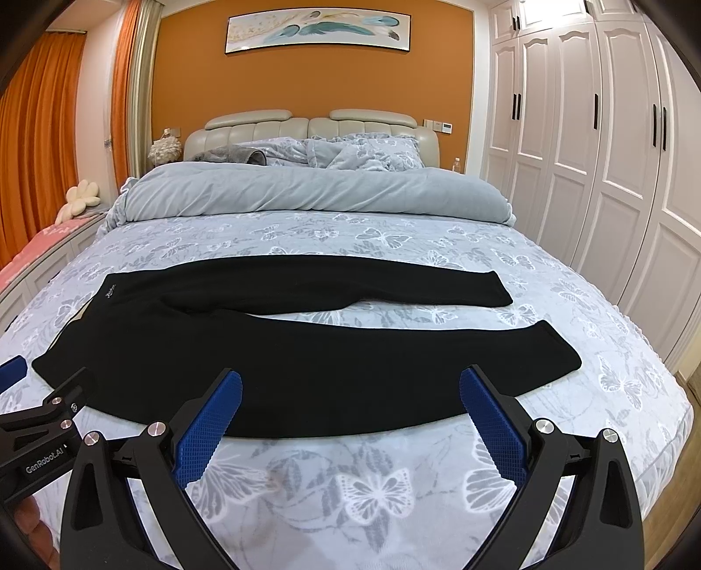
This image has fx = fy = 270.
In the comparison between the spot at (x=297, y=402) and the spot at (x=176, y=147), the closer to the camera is the spot at (x=297, y=402).
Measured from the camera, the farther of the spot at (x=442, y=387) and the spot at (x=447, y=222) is the spot at (x=447, y=222).
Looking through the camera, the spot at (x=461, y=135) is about 1875 millimetres away.
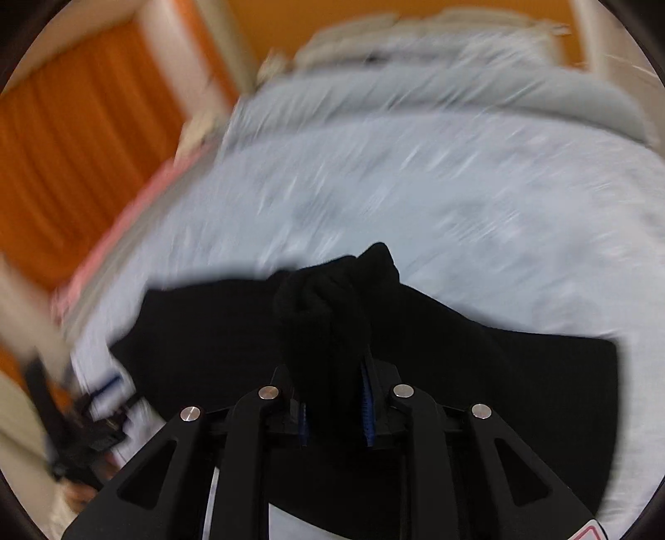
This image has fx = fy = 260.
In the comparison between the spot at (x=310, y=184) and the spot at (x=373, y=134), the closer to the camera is the spot at (x=310, y=184).
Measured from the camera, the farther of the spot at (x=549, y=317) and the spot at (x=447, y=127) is the spot at (x=447, y=127).
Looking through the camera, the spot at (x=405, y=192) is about 371 millimetres away.
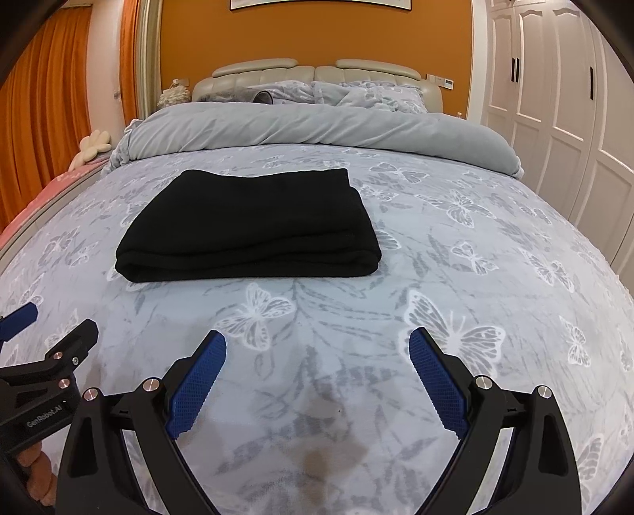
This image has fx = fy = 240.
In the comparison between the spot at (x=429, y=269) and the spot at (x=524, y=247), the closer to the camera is the spot at (x=429, y=269).
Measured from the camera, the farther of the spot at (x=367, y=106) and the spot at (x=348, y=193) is the spot at (x=367, y=106).
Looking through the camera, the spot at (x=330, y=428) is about 138 millimetres away.
